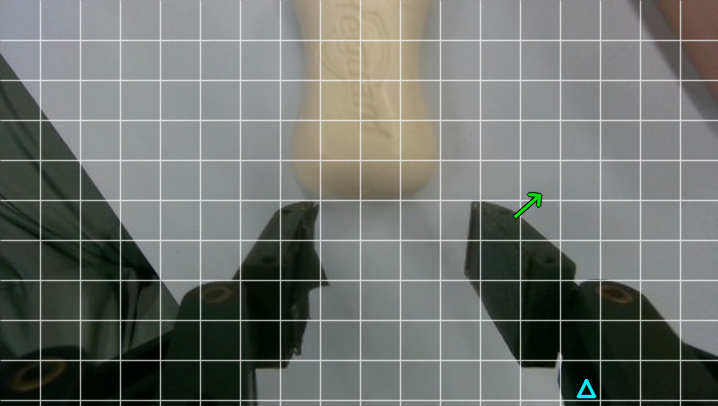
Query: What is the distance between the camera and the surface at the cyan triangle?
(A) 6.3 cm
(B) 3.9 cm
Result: A
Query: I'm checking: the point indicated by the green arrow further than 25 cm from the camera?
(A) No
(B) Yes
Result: A
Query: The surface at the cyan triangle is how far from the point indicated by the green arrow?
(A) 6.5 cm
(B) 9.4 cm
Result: B
